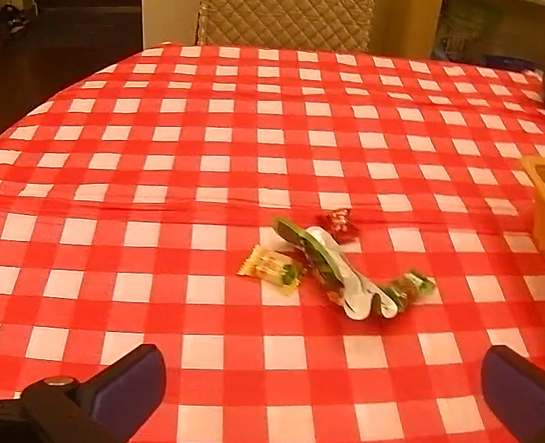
1. Compute the depth of the surface at (220, 309) in camera coordinates. Measure in millimeters. Answer in JSON.
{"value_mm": 380}
2. How far is the surface at (347, 68) from where the picture was taken, in millimeters? Answer in JSON.
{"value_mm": 709}
3. Find the distance between the surface at (240, 123) and the surface at (249, 370). Measure in millimeters. Answer in JSON.
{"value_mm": 313}
